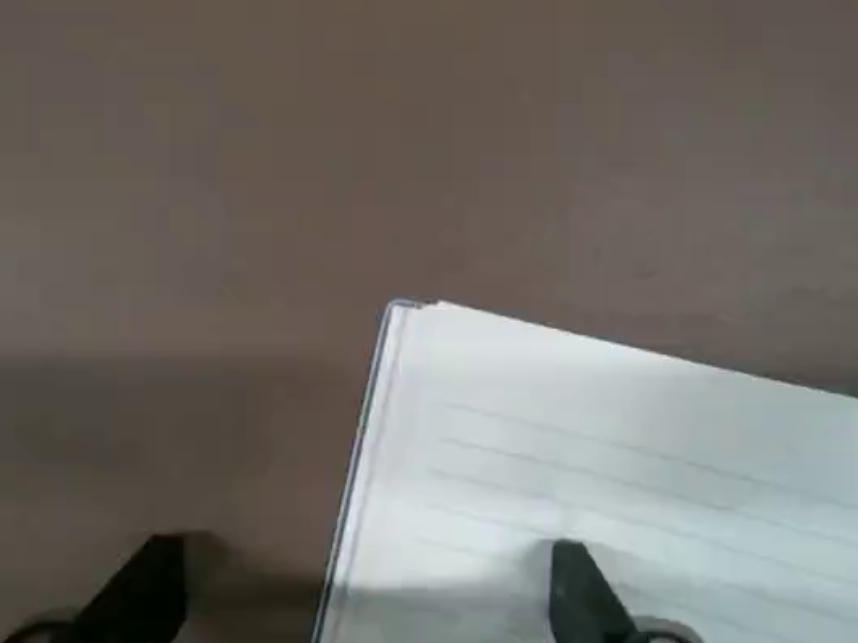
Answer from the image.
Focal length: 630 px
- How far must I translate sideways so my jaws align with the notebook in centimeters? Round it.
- Right by 8 cm.
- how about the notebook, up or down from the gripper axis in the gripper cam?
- Up.
